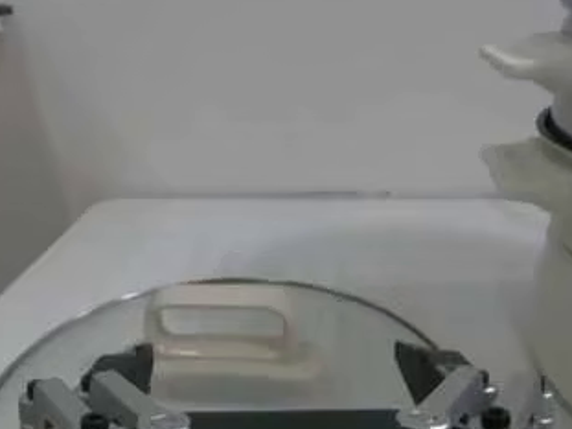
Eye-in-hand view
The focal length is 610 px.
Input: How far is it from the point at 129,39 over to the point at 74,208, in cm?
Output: 21.3cm.
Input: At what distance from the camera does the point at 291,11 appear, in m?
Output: 0.621m.
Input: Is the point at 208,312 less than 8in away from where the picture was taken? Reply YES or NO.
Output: NO.
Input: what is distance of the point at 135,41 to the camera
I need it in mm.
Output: 639mm.
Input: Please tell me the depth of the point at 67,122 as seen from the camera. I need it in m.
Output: 0.674m.
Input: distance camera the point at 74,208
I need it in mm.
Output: 711mm.
